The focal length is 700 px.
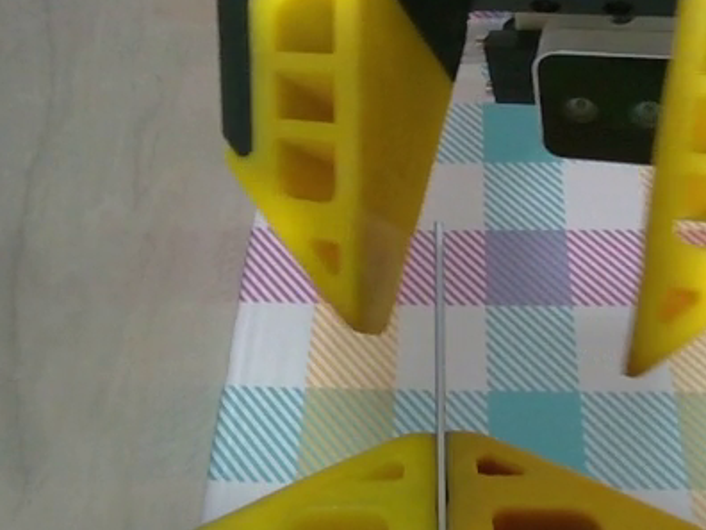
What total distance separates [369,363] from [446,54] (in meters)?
0.57

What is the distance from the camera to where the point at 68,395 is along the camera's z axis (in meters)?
0.44

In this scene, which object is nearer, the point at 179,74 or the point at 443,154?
the point at 179,74

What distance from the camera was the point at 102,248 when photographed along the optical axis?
0.47 meters

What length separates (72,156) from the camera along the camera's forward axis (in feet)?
1.41

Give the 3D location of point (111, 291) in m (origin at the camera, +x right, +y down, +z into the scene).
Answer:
(-0.157, 0.017, 0.483)

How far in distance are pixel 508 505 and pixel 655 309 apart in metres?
0.04

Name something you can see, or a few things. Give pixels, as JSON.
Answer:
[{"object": "thin credit card", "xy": [439, 368]}]

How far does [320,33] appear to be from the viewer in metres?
0.11

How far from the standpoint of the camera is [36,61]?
1.282 ft

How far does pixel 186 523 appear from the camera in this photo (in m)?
0.62

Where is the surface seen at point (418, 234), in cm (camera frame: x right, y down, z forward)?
(7.2, -3.3, 75.8)

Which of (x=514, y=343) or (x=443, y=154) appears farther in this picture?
(x=443, y=154)

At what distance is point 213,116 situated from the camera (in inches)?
25.80

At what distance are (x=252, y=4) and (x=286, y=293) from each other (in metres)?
0.64

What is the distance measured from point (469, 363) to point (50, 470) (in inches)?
15.34

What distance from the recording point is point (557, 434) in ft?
2.12

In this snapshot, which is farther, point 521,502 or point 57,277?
point 57,277
